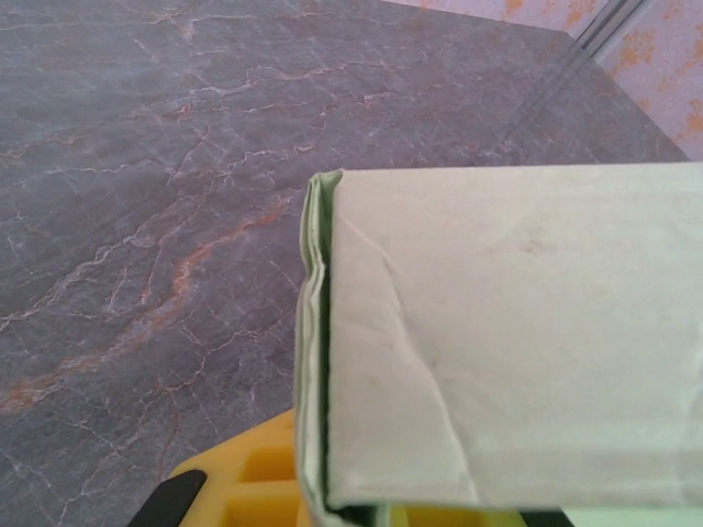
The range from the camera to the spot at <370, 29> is 41.1 centimetres.
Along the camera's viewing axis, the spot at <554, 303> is 7.0 centimetres out.
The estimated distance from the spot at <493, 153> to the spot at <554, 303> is 33.5 centimetres.
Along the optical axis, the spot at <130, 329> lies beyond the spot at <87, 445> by 2.7 centimetres.
